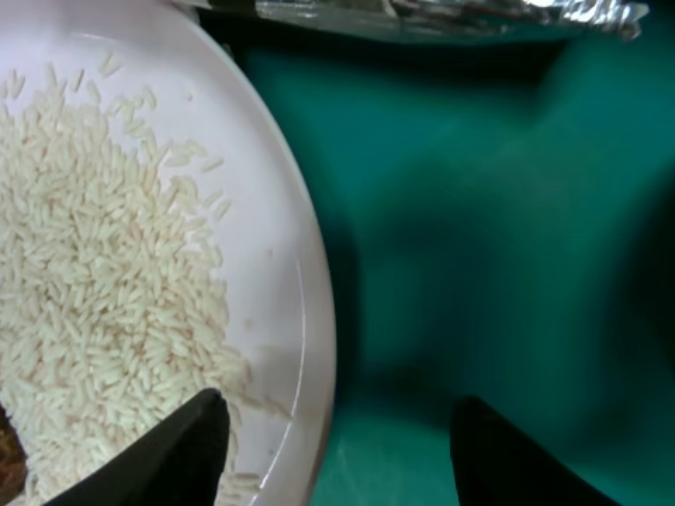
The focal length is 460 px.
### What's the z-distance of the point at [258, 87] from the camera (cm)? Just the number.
12.1

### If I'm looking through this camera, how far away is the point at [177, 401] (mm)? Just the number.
119

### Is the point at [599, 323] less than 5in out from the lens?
yes

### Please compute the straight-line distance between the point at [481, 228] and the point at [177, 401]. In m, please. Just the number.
0.089

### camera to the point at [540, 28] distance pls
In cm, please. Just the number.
7.9

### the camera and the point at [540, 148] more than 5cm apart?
yes

